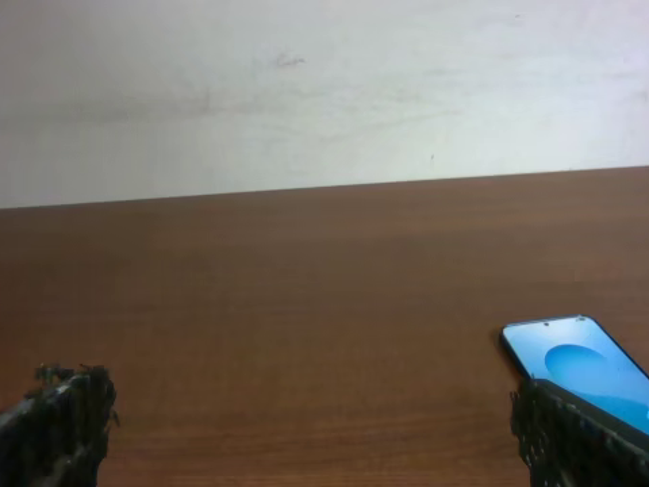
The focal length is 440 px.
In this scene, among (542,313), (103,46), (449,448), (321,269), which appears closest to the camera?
(449,448)

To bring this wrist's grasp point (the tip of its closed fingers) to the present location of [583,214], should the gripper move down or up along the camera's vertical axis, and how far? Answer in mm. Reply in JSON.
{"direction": "up", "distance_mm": 67}

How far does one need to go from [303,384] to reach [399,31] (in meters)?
0.424

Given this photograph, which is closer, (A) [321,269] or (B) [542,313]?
(B) [542,313]

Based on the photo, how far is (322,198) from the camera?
59.6 centimetres

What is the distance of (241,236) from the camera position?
20.52 inches

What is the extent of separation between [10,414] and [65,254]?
51.3 centimetres

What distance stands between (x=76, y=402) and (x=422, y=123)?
1.839 ft

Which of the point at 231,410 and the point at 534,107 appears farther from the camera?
the point at 534,107

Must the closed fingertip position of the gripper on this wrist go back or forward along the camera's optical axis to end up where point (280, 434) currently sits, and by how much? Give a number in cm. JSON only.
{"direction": "forward", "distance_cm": 18.9}

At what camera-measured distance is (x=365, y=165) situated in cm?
61.0

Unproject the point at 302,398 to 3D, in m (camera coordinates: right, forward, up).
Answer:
(-0.016, 0.308, -0.109)

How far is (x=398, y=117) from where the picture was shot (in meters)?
0.576

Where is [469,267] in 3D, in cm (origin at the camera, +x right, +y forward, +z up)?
(14.3, 43.2, -2.3)

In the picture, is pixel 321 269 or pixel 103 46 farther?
pixel 103 46

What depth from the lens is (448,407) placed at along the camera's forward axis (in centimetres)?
29.3

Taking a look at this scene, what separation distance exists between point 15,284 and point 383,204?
0.429 metres

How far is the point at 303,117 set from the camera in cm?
57.6

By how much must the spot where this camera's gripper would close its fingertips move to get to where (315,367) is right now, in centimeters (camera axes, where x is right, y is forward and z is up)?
(-0.5, 23.8, -6.0)

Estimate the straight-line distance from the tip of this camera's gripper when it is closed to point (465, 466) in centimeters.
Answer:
20.7

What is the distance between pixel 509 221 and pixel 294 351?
30.3cm

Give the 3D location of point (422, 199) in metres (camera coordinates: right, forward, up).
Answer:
(0.126, 0.569, 0.057)

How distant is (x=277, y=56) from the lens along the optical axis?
0.538 meters

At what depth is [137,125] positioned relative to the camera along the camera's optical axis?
581 millimetres

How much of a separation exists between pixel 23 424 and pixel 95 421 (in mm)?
23

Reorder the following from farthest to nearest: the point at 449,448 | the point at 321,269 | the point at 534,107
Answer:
the point at 534,107
the point at 321,269
the point at 449,448

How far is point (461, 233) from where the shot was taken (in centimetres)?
48.8
